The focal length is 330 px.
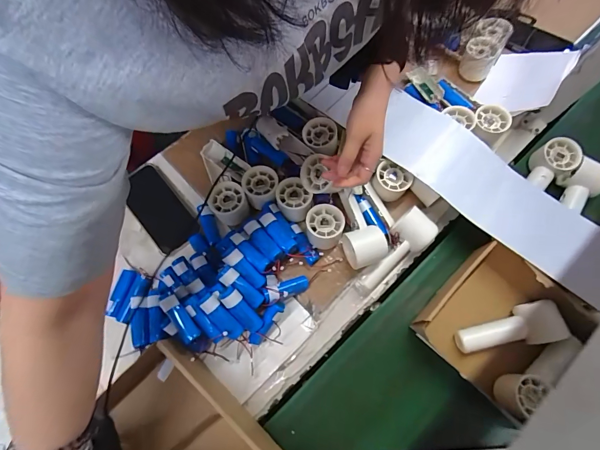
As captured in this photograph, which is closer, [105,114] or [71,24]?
[71,24]

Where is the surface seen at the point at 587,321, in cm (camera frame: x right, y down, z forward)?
(38.8, 13.1, 44.6)

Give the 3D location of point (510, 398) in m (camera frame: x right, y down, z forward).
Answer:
(0.278, 0.229, 0.437)

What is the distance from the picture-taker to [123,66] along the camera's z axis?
0.17 m

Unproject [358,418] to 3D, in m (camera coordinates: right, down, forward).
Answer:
(0.086, 0.282, 0.482)

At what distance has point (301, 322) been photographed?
1.664 ft

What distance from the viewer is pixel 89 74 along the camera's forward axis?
0.17 meters

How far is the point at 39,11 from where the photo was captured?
0.467 feet

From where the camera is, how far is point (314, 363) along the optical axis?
494 millimetres

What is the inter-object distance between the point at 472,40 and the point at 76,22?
0.69m

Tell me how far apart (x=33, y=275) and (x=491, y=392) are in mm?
556

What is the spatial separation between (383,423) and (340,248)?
0.26 meters

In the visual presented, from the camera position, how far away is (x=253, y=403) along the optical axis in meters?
0.47

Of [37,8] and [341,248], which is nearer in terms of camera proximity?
[37,8]

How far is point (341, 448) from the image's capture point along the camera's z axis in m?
0.47

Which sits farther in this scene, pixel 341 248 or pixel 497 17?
pixel 497 17

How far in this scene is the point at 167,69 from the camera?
0.636 feet

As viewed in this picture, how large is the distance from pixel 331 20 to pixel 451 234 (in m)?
0.39

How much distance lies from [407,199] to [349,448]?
385 millimetres

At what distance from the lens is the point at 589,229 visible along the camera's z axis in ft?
1.66

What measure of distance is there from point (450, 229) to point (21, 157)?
1.779 ft

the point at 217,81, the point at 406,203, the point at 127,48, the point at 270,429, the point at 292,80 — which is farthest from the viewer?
the point at 406,203

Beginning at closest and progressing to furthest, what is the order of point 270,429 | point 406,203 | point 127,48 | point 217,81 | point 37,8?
point 37,8, point 127,48, point 217,81, point 270,429, point 406,203
